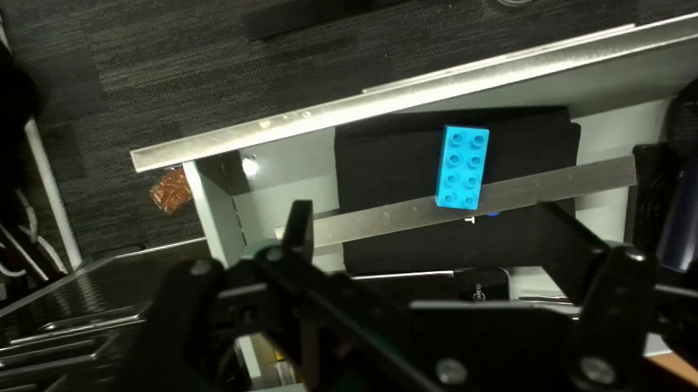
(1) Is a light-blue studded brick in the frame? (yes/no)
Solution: Yes.
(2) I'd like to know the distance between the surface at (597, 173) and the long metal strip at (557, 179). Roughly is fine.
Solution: About 3 cm, straight-line.
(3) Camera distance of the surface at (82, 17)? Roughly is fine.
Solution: Around 115 cm.
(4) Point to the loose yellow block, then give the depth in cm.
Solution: I don't see a loose yellow block.
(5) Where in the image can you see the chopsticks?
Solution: I don't see any chopsticks in this image.
